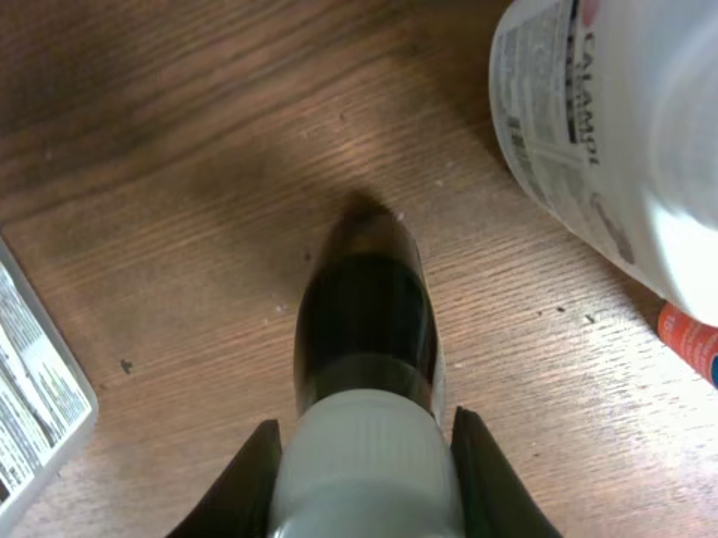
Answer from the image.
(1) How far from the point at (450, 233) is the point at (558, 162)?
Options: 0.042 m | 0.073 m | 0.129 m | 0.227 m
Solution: 0.073 m
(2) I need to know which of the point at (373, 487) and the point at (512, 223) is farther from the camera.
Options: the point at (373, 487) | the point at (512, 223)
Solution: the point at (512, 223)
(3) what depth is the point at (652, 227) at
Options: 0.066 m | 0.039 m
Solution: 0.066 m
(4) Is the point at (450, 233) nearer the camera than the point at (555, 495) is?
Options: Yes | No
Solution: Yes
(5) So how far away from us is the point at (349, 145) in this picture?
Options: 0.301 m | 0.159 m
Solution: 0.159 m
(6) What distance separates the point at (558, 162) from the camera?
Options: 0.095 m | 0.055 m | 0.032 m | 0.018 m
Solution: 0.095 m
